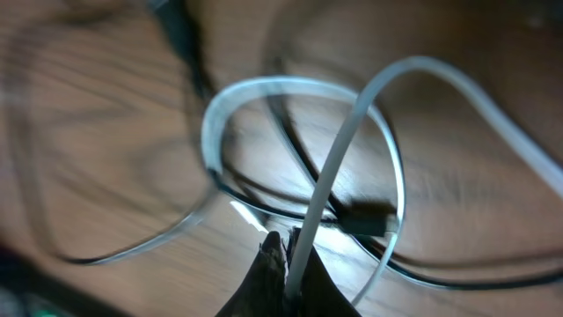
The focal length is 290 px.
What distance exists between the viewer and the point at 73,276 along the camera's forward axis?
0.27 metres

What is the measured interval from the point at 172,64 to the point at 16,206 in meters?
0.24

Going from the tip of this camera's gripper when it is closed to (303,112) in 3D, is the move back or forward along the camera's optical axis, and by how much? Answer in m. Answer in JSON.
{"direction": "forward", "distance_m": 0.044}

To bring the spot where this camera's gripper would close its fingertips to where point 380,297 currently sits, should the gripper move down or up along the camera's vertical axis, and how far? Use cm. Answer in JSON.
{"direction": "down", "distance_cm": 4.2}

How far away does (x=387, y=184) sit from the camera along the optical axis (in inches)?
5.32

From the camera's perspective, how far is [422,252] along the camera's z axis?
0.14 meters

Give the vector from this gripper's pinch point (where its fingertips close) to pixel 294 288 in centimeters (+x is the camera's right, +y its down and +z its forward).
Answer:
(0.4, -0.6, -3.2)

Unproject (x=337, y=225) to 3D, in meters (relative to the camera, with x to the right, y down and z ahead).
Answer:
(0.030, 0.036, 0.149)

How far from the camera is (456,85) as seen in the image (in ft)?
0.37

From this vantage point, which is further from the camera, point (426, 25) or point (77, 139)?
point (77, 139)

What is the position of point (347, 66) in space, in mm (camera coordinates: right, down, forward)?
(30, -40, 125)

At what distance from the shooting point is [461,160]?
121mm

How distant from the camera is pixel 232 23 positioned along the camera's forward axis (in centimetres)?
13.7

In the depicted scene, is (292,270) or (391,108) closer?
(292,270)

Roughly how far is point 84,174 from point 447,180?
240mm

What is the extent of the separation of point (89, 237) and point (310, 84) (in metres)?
0.23

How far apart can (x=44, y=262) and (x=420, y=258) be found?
13.49 inches

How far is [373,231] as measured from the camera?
0.466 feet

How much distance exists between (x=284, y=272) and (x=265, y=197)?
94mm

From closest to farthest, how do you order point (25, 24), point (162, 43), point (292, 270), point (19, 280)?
point (292, 270) → point (162, 43) → point (25, 24) → point (19, 280)

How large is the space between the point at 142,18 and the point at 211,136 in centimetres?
7.3

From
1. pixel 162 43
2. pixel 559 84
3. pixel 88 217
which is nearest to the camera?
pixel 559 84

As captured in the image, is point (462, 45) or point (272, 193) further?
point (272, 193)

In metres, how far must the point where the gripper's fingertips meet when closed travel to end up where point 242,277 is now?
0.11

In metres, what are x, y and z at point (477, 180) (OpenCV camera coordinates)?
(0.085, 0.010, 0.121)

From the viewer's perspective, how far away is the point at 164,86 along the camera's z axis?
16.2cm

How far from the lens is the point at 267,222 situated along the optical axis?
0.17m
